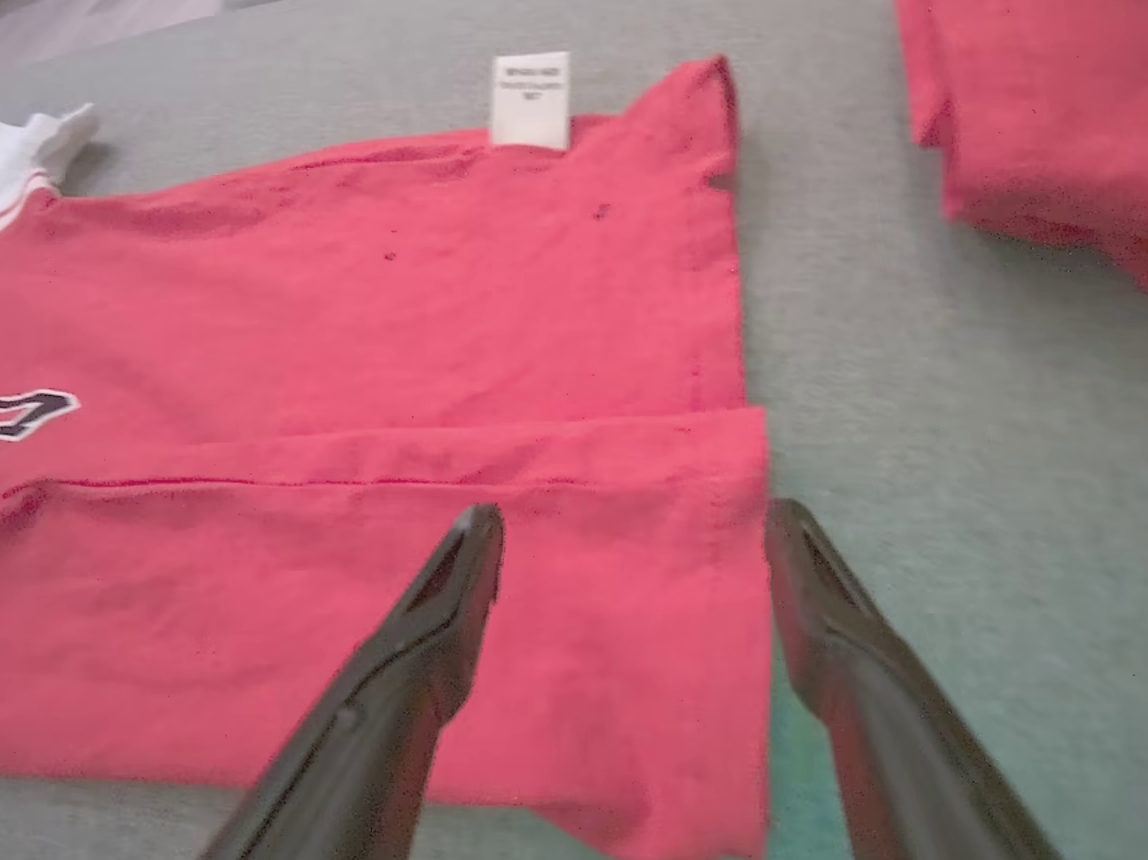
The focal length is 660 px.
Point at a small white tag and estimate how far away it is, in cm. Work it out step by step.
Location: (530, 99)
Opposite edges: (491, 100), (570, 100)
Size in the image = 570 - 491 = 79 px
Physical size: about 2.8 cm
Depth = focal length * physical size / size in the image = 660 * 2.8 / 79 = 23.4 cm
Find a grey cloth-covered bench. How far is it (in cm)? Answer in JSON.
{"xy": [1102, 464], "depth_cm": 14.9}
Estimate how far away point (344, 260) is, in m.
0.22
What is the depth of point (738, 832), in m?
0.12
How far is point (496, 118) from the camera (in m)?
0.23
